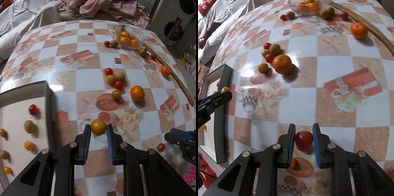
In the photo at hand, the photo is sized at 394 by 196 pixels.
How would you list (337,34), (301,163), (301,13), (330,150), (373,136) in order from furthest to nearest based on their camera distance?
(301,13) → (337,34) → (301,163) → (373,136) → (330,150)

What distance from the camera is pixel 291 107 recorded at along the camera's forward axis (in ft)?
0.579

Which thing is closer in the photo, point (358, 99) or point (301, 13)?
point (358, 99)

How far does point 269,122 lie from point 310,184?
13.9 centimetres

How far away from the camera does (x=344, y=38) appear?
0.564 ft

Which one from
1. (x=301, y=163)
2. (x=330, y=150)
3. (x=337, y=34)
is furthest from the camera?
(x=337, y=34)

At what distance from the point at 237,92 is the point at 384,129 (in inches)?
13.05

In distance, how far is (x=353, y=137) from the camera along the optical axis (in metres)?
0.131

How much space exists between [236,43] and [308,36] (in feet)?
0.994

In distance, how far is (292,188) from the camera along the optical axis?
13.4 centimetres

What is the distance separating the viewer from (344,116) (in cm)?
14.4

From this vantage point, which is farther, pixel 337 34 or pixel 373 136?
pixel 337 34

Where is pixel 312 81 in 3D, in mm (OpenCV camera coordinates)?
(29, -29, 174)

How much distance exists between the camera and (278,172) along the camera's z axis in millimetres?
155

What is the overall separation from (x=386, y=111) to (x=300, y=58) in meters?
0.189

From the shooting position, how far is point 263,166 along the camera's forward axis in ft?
0.175

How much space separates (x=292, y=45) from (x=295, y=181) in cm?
27.9

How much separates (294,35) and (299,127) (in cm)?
21.0

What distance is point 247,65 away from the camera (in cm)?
24.6

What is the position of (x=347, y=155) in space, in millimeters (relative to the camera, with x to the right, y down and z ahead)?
(41, 47, 65)

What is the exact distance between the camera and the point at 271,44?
219mm

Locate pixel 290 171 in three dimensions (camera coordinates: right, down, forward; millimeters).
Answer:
(-13, 133, 149)

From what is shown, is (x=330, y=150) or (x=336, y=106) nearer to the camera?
(x=330, y=150)
